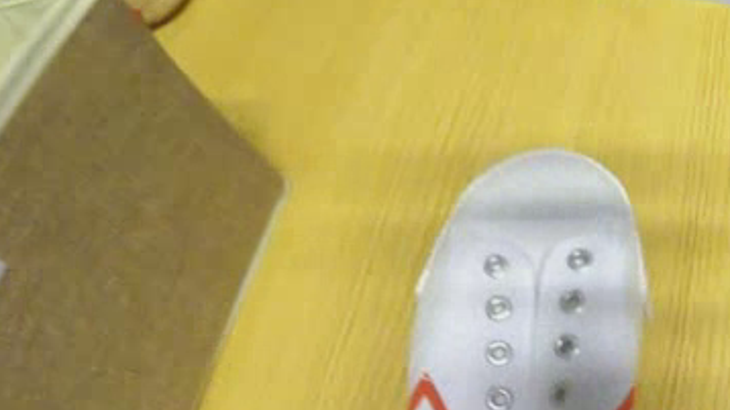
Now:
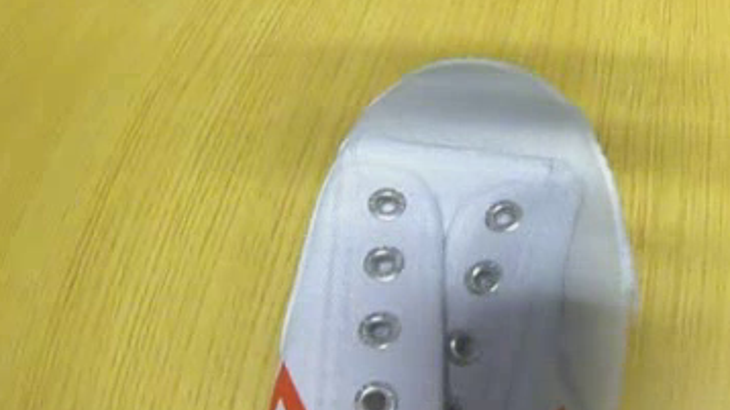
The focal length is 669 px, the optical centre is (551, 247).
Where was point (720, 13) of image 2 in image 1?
out of view
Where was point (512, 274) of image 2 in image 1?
moved
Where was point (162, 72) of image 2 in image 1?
[688, 183]
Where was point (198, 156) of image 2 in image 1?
out of view
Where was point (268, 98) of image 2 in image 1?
out of view
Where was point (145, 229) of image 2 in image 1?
out of view
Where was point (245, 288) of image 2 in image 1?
out of view
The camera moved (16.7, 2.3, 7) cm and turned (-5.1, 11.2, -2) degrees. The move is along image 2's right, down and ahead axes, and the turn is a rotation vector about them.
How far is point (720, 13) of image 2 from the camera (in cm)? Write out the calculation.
In image 1: out of view, so can't triangulate
Estimated depth: about 25.1 cm
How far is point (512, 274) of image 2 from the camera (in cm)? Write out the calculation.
In image 1: it moved, so can't triangulate
Estimated depth: about 15.9 cm
